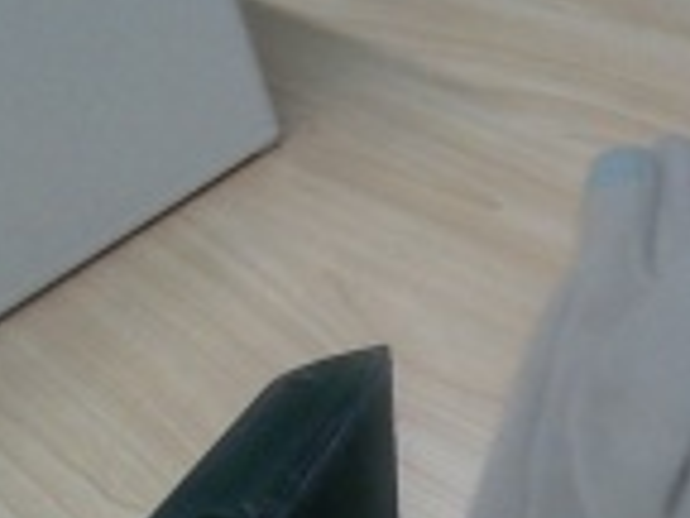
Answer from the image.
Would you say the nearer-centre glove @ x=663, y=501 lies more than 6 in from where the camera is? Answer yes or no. Yes
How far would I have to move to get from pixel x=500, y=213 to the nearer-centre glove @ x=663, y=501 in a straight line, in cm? About 13.6 cm
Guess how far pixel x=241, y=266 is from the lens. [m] About 0.370 m
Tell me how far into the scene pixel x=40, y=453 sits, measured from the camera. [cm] About 32.4 cm
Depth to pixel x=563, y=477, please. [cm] About 26.9 cm
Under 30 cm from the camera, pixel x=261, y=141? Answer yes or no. No
